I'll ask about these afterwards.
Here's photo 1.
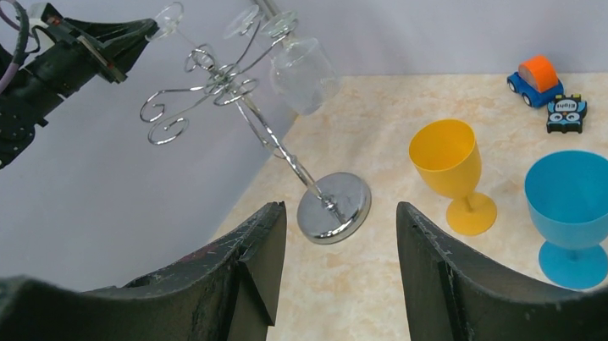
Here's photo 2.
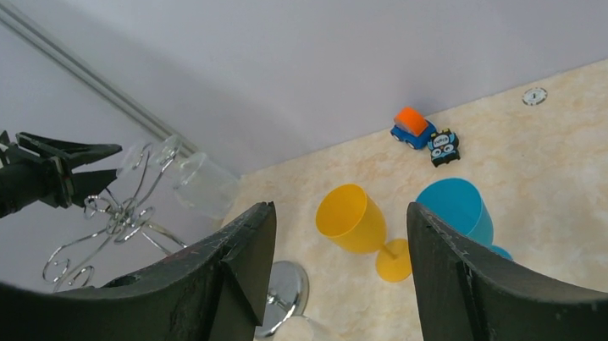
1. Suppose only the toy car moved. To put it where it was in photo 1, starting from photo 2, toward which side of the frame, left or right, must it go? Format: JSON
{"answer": "right"}
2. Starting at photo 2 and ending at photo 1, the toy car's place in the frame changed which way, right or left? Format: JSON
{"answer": "right"}
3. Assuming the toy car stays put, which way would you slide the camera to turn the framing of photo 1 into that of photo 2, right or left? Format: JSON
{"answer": "right"}
